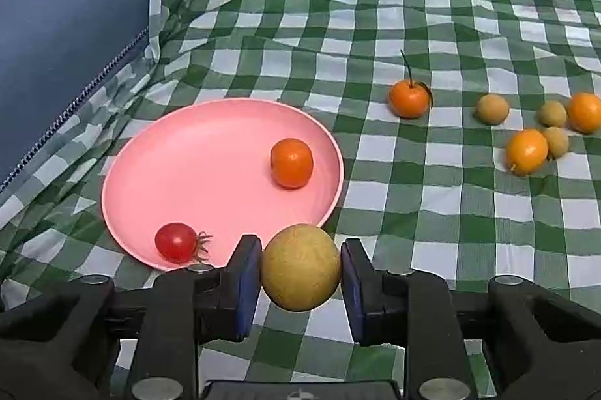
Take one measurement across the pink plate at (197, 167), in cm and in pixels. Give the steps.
True span ~ 19.7 cm
Edges: (108, 227), (329, 133)
Span in the image = sqrt((329 - 108)**2 + (227 - 133)**2) = 240 px
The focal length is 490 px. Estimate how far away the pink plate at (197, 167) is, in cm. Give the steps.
Depth = focal length * true span / span in the image = 490 * 19.7 / 240 = 40.2 cm
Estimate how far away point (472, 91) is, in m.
0.477
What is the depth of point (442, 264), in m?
0.328
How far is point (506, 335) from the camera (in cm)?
7.5
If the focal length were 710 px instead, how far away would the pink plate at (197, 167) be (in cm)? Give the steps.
Depth = focal length * true span / span in the image = 710 * 19.7 / 240 = 58.3 cm
